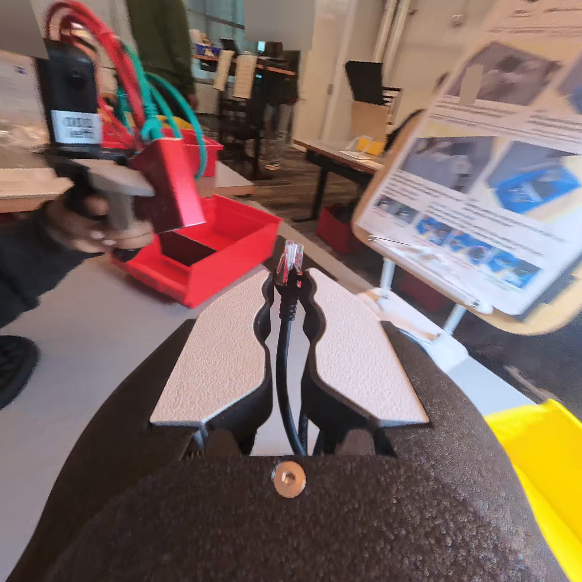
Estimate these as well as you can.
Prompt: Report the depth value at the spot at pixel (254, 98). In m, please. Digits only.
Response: 3.19

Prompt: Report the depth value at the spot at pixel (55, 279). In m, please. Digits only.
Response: 0.32

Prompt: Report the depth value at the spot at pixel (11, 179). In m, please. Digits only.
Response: 0.68

